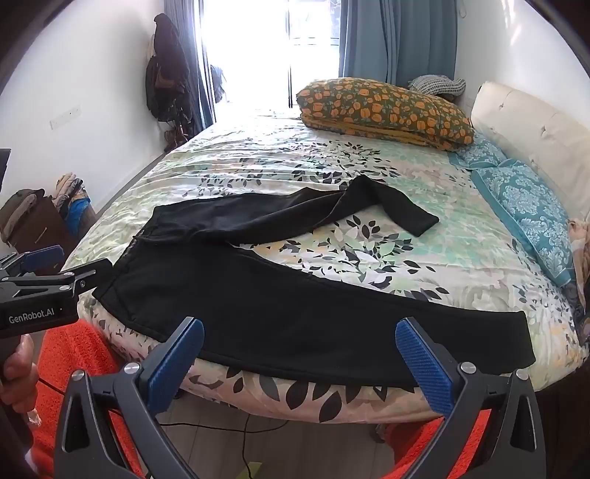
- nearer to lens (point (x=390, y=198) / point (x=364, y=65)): Point (x=390, y=198).
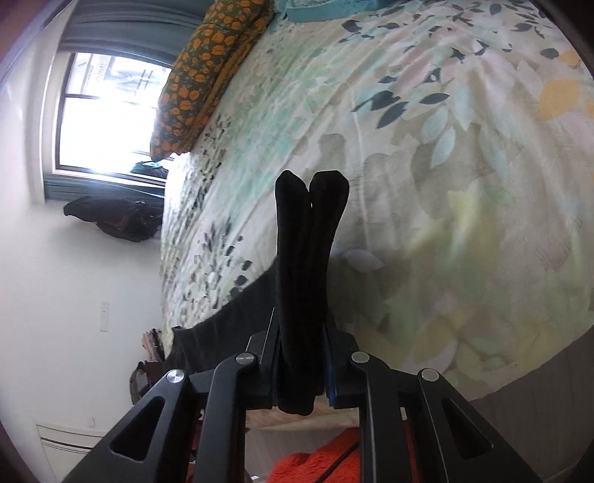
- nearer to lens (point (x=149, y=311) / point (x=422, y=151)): Point (x=422, y=151).
